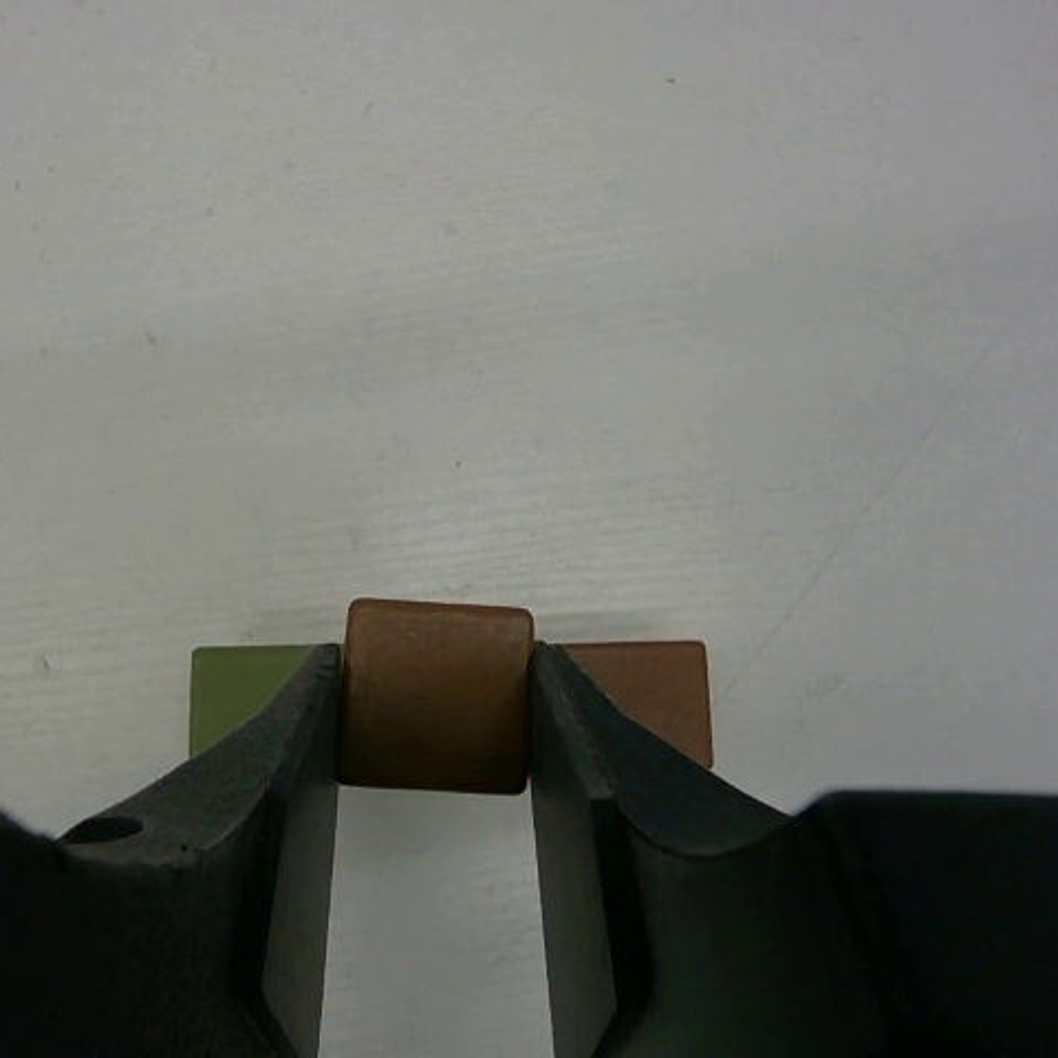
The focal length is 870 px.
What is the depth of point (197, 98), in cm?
24.7
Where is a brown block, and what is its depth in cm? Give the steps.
Location: (435, 671)
Endpoints: (432, 787), (441, 605)
Size in pixels = sqrt((441 - 432)^2 + (787 - 605)^2) = 182 px
Physical size ≈ 2.8 cm
Depth = focal length * physical size / size in pixels = 870 * 2.8 / 182 = 13.4 cm
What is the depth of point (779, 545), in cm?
23.0
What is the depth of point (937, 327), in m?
0.238
